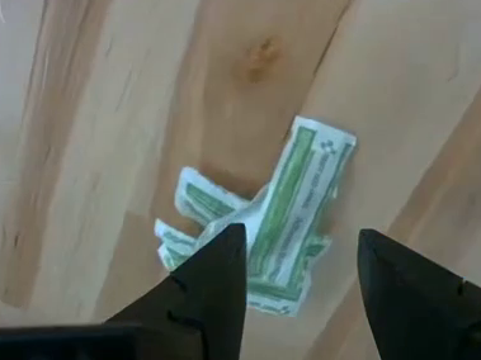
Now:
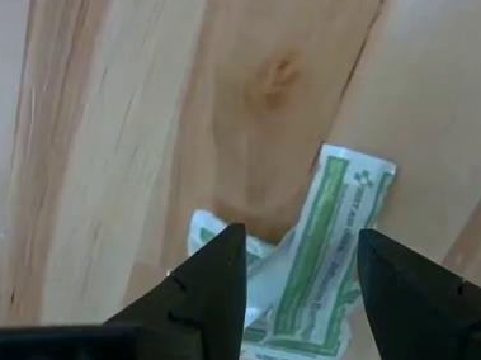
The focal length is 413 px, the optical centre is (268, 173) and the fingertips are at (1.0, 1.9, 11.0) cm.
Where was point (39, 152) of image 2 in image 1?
[49, 108]
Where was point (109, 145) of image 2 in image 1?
[112, 105]
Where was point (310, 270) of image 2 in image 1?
[278, 222]
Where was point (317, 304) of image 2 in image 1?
[283, 253]
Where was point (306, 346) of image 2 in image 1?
[271, 290]
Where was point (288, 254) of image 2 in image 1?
[261, 207]
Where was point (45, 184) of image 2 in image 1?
[51, 138]
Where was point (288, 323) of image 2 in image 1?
[257, 268]
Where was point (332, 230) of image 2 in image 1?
[299, 189]
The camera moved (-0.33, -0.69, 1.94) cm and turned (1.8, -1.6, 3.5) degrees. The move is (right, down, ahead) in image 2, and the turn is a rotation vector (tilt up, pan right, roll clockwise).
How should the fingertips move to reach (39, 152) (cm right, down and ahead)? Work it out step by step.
Same point in image 1: (49, 108)
Lens distortion: small
With the camera's turn undone = (49, 108) rotated by (-1.8, 1.6, -3.5) degrees = (61, 135)
Disparity in x = 61 - 39 = 22 px
Pixels from centre = 61 - 268 = -207 px
Depth = (focal length · move right - pixels from centre · move ahead) / disparity = (413 · (-0.33) - (-207) · 1.94) / 22 = (-136.29 - (-401.58)) / 22 = 265.29 / 22 = 12.1 cm
Right of the camera = (x - centre x) · depth / focal length = (39 - 268) · 12.1 / 413 = -6.7 cm
Down from the camera = (y - centre y) · depth / focal length = (152 - 173) · 12.1 / 413 = -0.6 cm
From the fingertips = (right, down, depth) - fingertips = (-6.7, -0.6, 12.1) - (1.0, 1.9, 11.0) = (-7.7, -2.5, 1.1) cm
Between the fingers? no
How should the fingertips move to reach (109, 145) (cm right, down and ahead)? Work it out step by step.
Same point in image 1: (112, 105)
Lens distortion: small
With the camera's turn undone = (112, 105) rotated by (-1.8, 1.6, -3.5) degrees = (122, 128)
Disparity in y = 128 - 145 = -17 px
Pixels from centre = 128 - 173 = -45 px
Depth = (focal length · move down - pixels from centre · move ahead) / disparity = (413 · (-0.69) - (-45) · 1.94) / (-17) = (-284.97 - (-87.3)) / (-17) = -197.67 / (-17) = 11.6 cm
Right of the camera = (x - centre x) · depth / focal length = (109 - 268) · 11.6 / 413 = -4.5 cm
Down from the camera = (y - centre y) · depth / focal length = (145 - 173) · 11.6 / 413 = -0.8 cm
From the fingertips = (right, down, depth) - fingertips = (-4.5, -0.8, 11.6) - (1.0, 1.9, 11.0) = (-5.5, -2.7, 0.6) cm
Between the fingers? no
